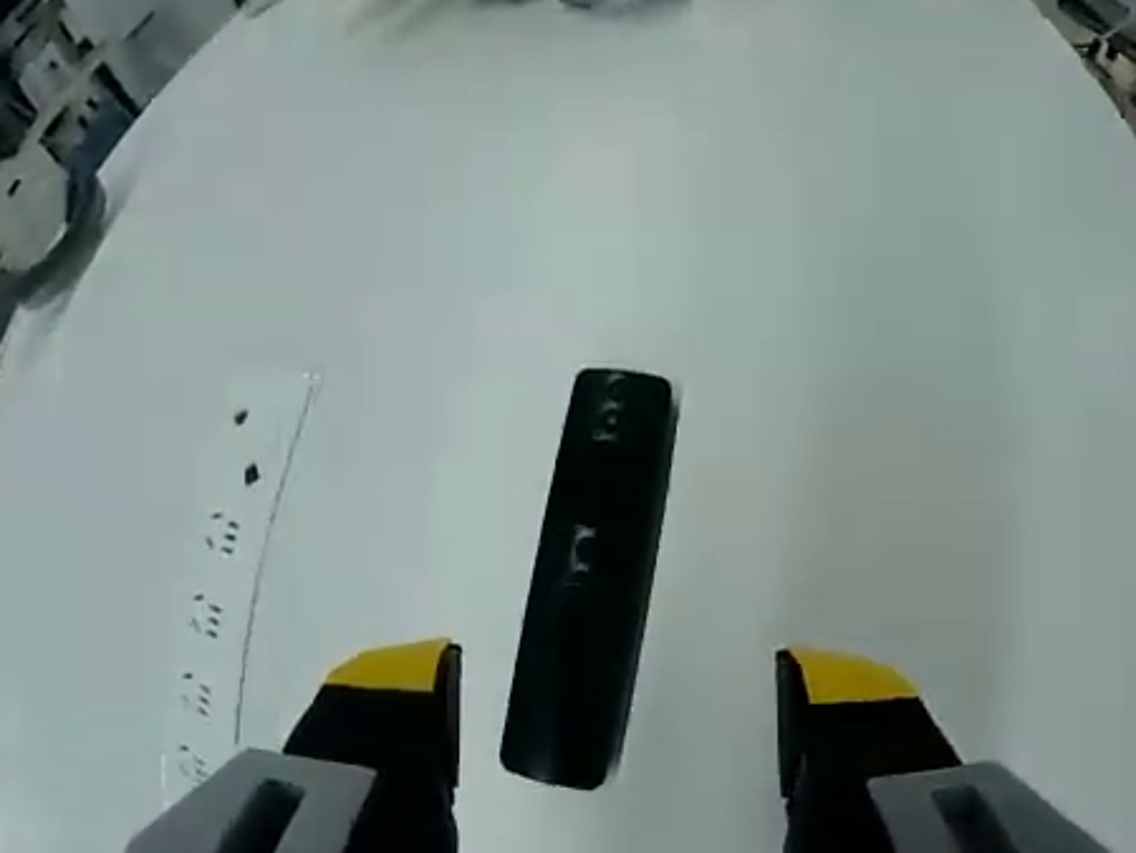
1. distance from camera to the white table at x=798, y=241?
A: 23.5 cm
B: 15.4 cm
A
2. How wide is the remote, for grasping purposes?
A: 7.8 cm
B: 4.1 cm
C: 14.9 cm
B
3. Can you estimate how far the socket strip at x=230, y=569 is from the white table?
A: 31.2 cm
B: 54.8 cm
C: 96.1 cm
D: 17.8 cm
A
